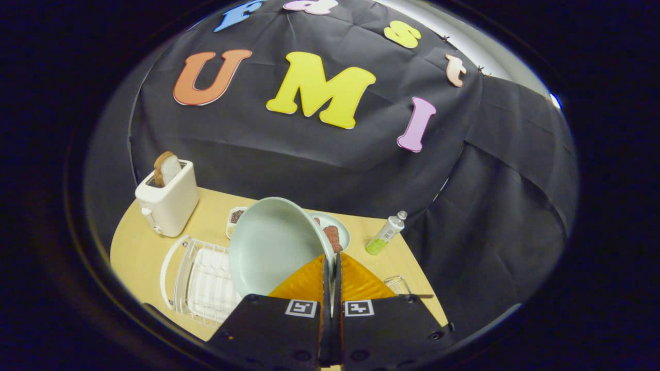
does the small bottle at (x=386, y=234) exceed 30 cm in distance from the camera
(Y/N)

Y

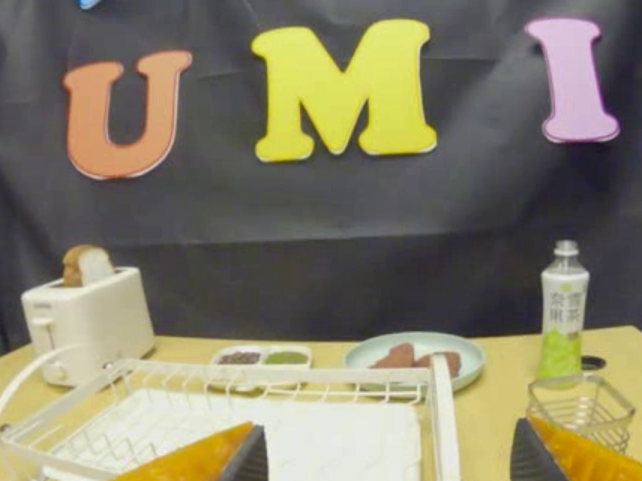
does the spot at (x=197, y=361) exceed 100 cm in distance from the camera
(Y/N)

N

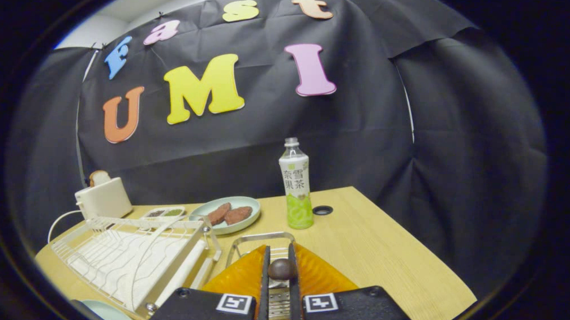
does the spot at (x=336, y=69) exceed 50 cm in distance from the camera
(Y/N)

Y

